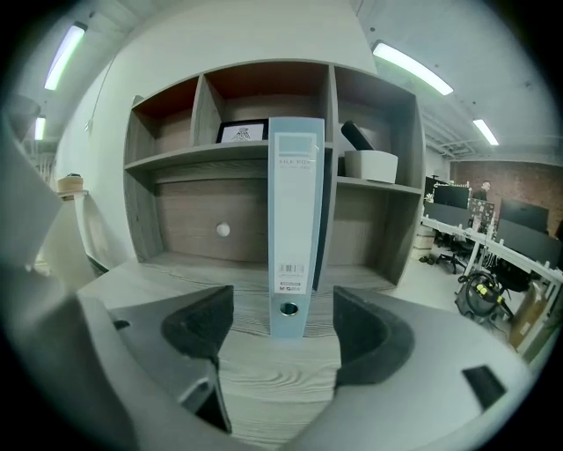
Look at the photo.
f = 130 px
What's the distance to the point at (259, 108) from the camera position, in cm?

Approximately 31.7 cm

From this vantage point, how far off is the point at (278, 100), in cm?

Approximately 30.8 cm

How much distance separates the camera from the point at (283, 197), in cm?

Approximately 13.6 cm

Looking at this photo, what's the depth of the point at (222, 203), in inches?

Approximately 15.6 in

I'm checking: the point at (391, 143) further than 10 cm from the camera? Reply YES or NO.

YES

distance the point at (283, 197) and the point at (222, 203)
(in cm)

Approximately 32.4 cm

